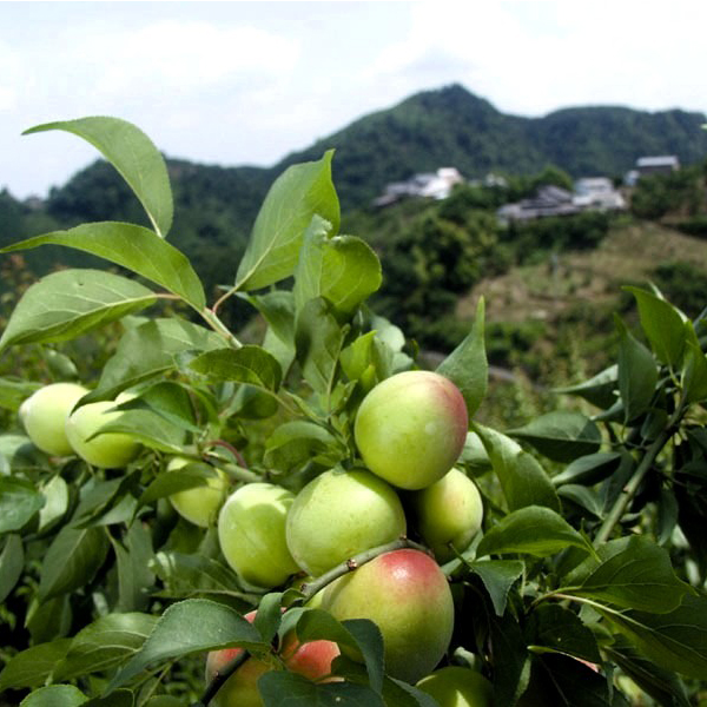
1. Give me the depth of the green plum fruit at pixel (400, 608). Answer in inches. Round it. Tell me briefly.
Somewhere near 15 in.
2. I'm wondering whether the green plum fruit at pixel (400, 608) is less wide than 0.8 in.
No
3. Estimate how far the green leaf at pixel (190, 635) lies from the sunlit leaf at pixel (127, 162) in the physical scene. Answer in inches. Round it. Tell me briefly.
Looks like 9 in.
4. Tell me the distance from the camera to the green leaf at pixel (190, 635). Answer in inches. Round it. Tell me briefly.
13 in from the camera.
